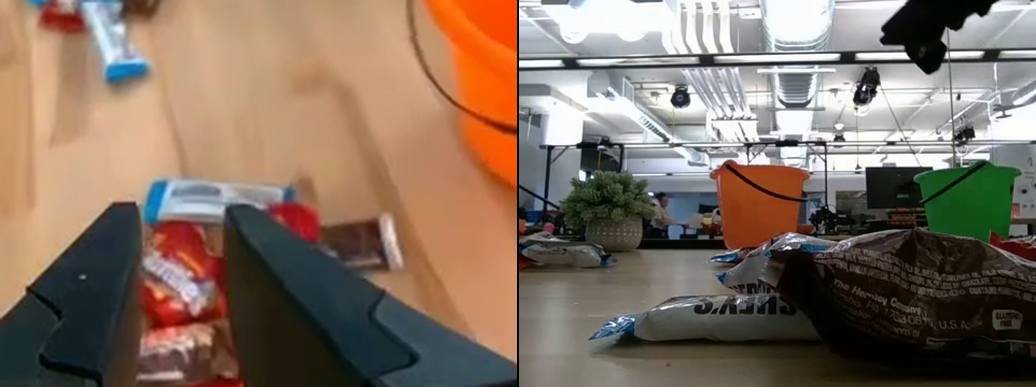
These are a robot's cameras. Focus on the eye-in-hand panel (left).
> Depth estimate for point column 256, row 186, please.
~16.6 inches
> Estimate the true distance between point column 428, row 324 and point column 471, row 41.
~9.8 inches
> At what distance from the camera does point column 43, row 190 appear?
~17.9 inches
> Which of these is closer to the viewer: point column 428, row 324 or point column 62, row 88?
point column 428, row 324
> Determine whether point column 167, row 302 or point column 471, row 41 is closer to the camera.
point column 471, row 41
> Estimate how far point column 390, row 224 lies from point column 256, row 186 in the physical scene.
~3.1 inches
